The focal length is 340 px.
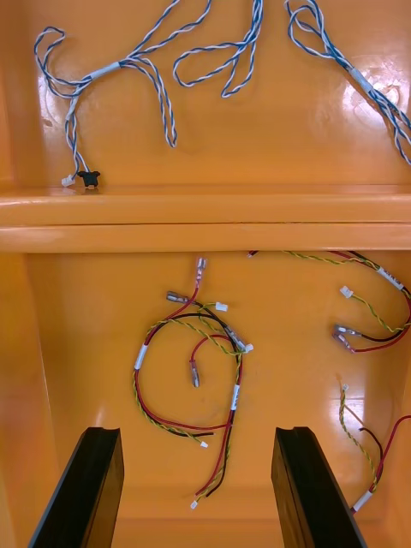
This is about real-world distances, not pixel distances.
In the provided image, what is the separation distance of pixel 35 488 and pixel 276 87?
1.149 feet

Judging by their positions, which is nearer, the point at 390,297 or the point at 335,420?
the point at 390,297

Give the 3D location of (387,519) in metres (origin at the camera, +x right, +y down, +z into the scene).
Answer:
(0.174, 0.226, 0.308)

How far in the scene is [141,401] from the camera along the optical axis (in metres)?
0.283

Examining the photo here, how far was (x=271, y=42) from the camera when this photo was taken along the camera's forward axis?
214 mm

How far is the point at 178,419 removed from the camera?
0.946ft

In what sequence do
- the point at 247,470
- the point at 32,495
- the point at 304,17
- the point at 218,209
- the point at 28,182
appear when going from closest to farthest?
1. the point at 218,209
2. the point at 304,17
3. the point at 28,182
4. the point at 32,495
5. the point at 247,470

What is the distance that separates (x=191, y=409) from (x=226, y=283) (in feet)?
0.376

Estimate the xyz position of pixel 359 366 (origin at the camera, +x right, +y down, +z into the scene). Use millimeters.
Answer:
(131, 76, 274)

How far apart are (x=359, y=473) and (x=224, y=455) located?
4.85 inches

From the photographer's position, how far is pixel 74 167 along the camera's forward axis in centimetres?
23.5

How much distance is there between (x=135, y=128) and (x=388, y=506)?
38.7 centimetres

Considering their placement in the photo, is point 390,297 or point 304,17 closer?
point 304,17

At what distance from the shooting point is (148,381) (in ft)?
0.915

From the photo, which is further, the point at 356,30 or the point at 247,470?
the point at 247,470

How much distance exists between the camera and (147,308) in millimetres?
262

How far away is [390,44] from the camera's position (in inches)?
8.43

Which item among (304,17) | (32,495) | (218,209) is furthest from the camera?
(32,495)

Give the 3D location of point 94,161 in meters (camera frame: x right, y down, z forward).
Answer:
(-0.072, -0.078, 0.235)

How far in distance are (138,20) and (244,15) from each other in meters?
0.067

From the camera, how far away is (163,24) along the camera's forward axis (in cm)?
21.1

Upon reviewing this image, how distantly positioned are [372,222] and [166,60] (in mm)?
163

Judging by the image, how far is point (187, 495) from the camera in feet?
1.013
